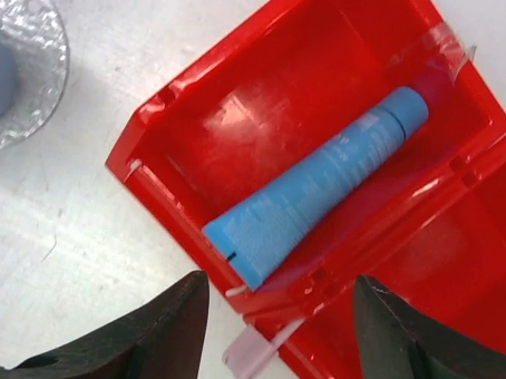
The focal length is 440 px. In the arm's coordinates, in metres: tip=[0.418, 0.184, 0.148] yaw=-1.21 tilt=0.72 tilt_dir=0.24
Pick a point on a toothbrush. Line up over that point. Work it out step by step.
Toothbrush: pixel (253, 355)
Where the gripper would land: (263, 232)
Gap right in the picture ~ -0.006 m
Gap up in the picture ~ -0.067 m
Picture right, in the arm's axes = (cos(yaw), sin(yaw)) = (cos(-1.21), sin(-1.21)) = (0.353, -0.936)
Picture up, in the arm's axes = (-sin(yaw), cos(yaw)) = (0.936, 0.353)
Move = gap right * picture right + gap up * picture up = -0.006 * (0.353, -0.936) + (-0.067) * (0.936, 0.353) = (-0.065, -0.018) m
Target = tip + move = (0.418, 0.184) + (-0.065, -0.018) = (0.353, 0.166) m
Length of the move = sqrt((-0.065)**2 + (-0.018)**2) = 0.067 m
Lined up before moving (within 0.02 m)? 0.067 >= 0.02, so no
